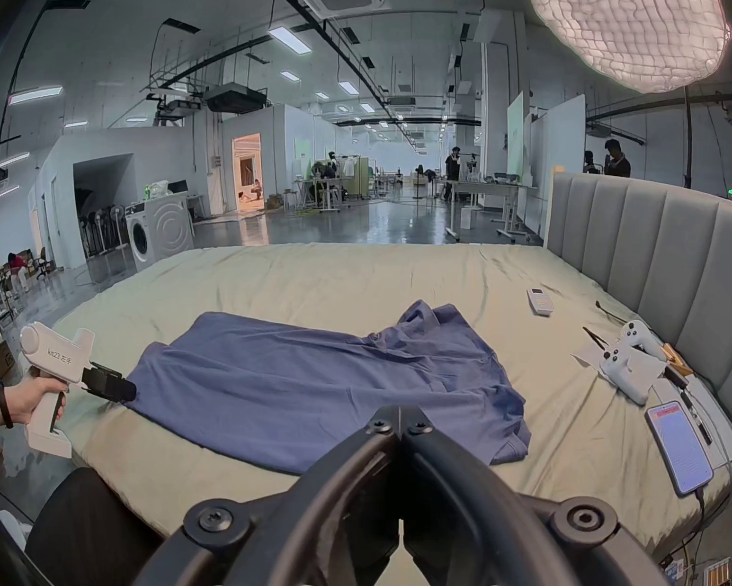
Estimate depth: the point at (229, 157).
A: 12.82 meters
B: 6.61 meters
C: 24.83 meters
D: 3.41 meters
B
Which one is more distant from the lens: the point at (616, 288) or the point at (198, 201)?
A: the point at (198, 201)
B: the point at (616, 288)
A
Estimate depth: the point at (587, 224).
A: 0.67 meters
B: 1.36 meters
A
